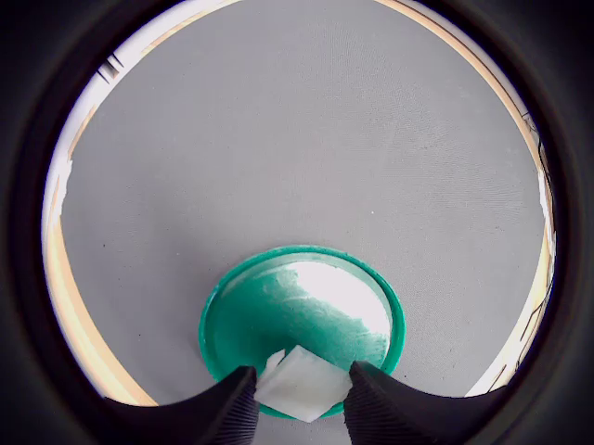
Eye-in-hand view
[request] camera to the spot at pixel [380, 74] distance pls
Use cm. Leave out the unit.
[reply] 10.8
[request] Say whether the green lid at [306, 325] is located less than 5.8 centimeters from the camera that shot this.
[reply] No
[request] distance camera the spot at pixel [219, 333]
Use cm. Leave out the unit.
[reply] 9.4
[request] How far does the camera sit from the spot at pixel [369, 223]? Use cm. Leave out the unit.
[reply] 10.2
